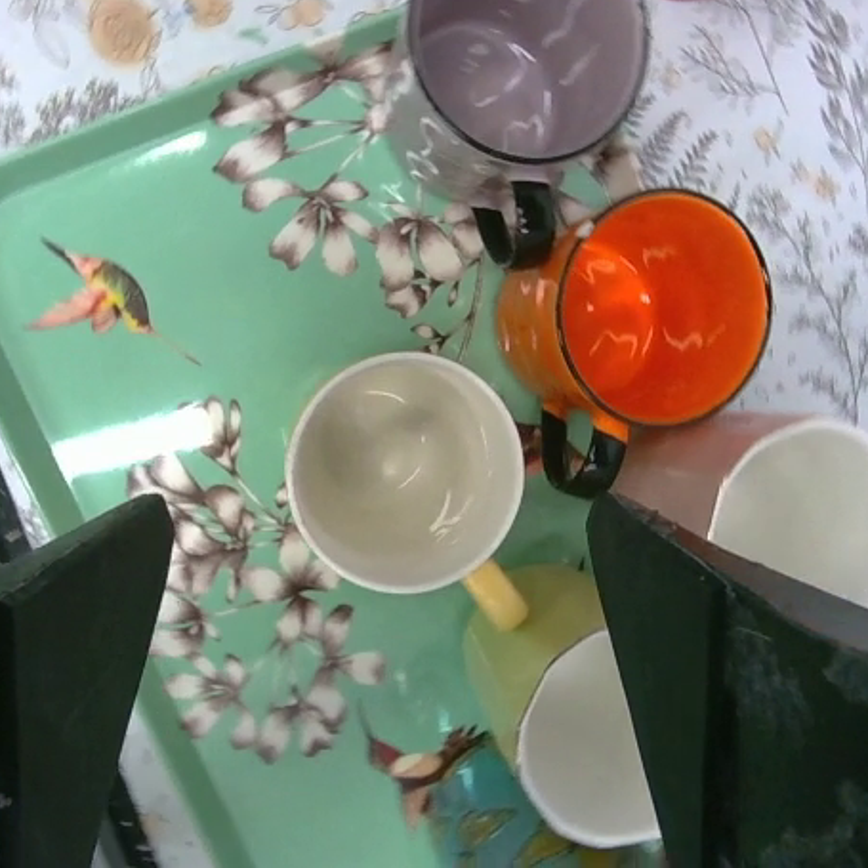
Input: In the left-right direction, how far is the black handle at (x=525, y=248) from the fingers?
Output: 56 mm right, roughly.
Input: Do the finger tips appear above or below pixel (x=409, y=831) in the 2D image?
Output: The finger tips appear above pixel (x=409, y=831) in the 2D image.
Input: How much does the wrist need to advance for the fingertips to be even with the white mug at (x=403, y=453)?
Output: About 133 mm along the axis.
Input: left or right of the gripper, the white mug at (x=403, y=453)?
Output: Right, that's it.
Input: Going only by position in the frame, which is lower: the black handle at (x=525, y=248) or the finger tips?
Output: The finger tips are lower in the frame.
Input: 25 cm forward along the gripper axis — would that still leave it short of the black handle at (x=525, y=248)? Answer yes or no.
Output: No
